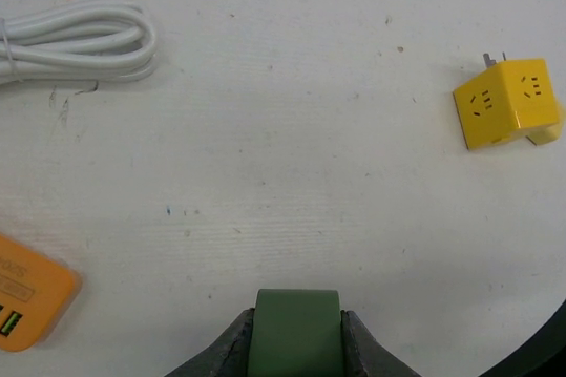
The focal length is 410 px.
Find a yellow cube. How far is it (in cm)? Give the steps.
Pixel: (505, 103)
Edges: (495, 64), (515, 137)
Size in pixels = √((515 − 495)² + (137 − 64)²) = 76 px
Physical size ≈ 6.2 cm
Depth = focal length × physical size ÷ size in pixels = 410 × 6.2 ÷ 76 = 33.4 cm
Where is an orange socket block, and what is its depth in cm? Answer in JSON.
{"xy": [27, 289], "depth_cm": 21.2}
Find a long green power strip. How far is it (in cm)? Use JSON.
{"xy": [295, 360], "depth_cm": 12.0}
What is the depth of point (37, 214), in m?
0.242
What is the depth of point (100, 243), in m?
0.254
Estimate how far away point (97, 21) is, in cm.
24.3
